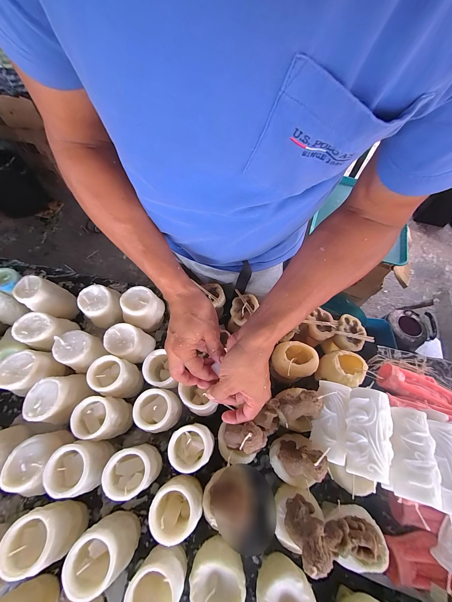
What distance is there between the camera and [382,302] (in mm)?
1318

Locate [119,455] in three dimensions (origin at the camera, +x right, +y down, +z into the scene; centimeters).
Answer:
(-15.2, 22.1, 33.0)

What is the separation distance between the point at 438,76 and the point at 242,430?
0.390 meters

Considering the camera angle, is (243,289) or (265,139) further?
(243,289)

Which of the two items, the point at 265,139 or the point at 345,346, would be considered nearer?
the point at 265,139

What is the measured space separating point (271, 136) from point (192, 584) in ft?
1.693

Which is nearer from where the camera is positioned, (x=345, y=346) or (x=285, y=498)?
(x=285, y=498)

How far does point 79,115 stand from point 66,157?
5.1cm

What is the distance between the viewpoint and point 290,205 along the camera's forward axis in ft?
0.854

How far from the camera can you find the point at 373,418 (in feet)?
1.015

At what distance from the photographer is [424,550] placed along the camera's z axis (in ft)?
1.130

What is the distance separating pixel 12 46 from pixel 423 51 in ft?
1.022

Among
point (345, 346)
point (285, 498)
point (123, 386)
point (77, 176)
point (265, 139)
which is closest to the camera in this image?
point (265, 139)

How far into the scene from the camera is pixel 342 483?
351mm

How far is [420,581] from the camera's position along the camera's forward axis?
33.6cm

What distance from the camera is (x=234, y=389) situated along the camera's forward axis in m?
0.298

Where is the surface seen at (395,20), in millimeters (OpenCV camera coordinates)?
(87, -144, 119)

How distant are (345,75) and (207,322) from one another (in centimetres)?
26.9

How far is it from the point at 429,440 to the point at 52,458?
1.687 feet

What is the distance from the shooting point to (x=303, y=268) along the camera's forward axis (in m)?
0.316

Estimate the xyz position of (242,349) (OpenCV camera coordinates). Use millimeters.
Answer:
(21, 63, 295)

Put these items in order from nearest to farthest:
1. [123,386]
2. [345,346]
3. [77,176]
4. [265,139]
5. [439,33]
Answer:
[439,33], [265,139], [77,176], [123,386], [345,346]

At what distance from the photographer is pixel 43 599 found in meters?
0.308
